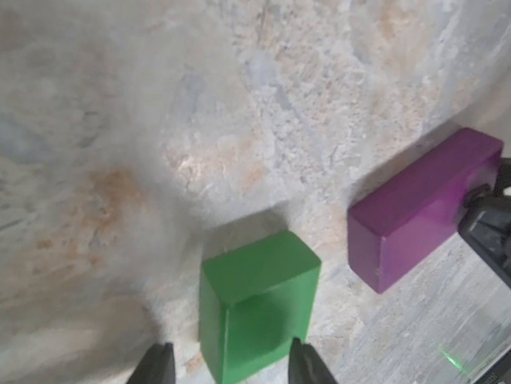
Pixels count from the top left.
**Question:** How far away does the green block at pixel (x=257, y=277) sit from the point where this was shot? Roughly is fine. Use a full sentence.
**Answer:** Measured from the camera, the green block at pixel (x=257, y=277) is 3 in away.

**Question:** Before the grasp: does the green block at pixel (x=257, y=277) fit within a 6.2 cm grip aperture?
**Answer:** yes

